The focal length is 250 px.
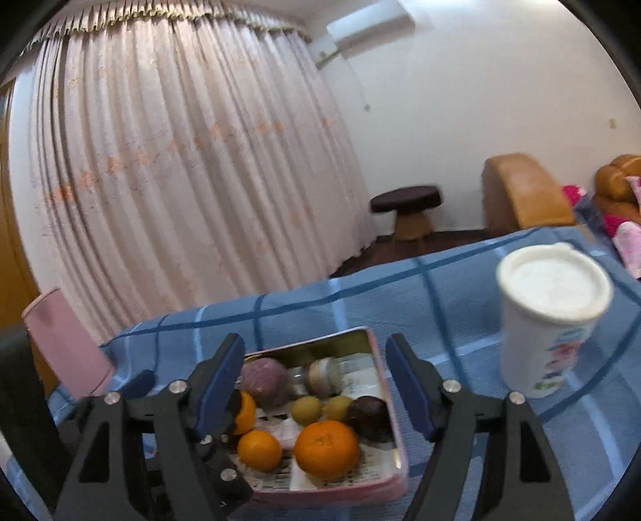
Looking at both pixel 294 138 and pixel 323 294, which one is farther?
pixel 294 138

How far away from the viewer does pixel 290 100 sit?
1623mm

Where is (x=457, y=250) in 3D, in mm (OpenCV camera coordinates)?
(175, -29, 259)

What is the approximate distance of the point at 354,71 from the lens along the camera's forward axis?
1.751 m

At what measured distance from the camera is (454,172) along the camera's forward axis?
6.066 ft

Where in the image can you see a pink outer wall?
(341,494)

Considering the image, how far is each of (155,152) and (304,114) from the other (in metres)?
1.288

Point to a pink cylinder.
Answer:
[67,349]

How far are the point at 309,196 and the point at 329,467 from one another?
183.9 centimetres

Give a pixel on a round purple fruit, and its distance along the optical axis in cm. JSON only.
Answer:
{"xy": [263, 381], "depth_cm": 20.6}

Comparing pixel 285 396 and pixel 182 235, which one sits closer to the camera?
pixel 285 396

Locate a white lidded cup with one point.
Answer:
(549, 316)

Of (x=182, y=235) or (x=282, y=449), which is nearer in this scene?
(x=282, y=449)

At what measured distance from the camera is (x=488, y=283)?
0.705ft

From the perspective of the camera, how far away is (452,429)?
0.052 meters

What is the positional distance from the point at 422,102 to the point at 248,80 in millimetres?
1487

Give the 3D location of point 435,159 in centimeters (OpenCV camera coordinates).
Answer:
(113.4, -106.4, 189.4)

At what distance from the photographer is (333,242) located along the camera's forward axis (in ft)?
6.739

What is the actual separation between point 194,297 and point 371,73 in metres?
2.392

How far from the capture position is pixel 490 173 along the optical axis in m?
0.994

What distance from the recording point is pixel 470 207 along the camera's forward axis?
192.9 cm
